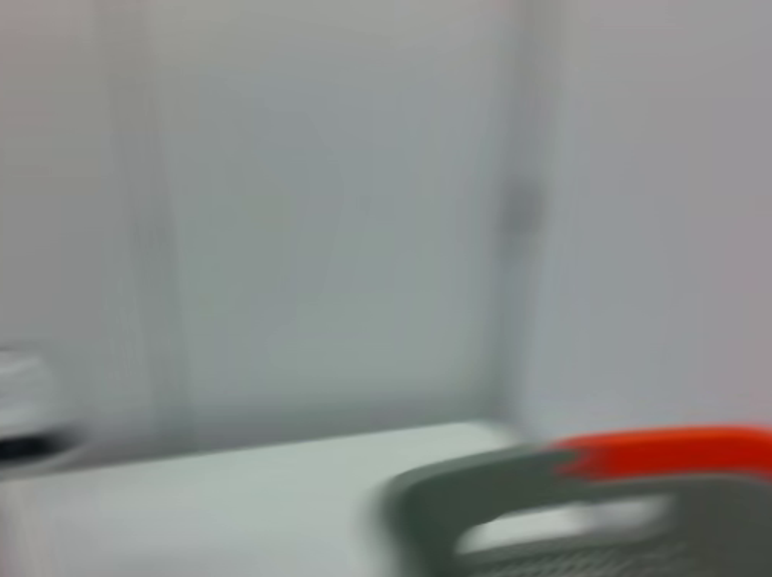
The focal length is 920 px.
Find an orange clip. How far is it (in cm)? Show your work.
Location: (671, 449)
Edge pixels: (670, 473), (671, 427)
Span in the image = sqrt((671 - 670)^2 + (473 - 427)^2) = 46 px
Physical span: about 2.5 cm
Distance from the camera = focal length * physical span / span in the image = 920 * 2.5 / 46 = 50.0 cm
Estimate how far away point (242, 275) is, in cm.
76.2
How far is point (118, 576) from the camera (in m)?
0.65
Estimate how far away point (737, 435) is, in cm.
48.2
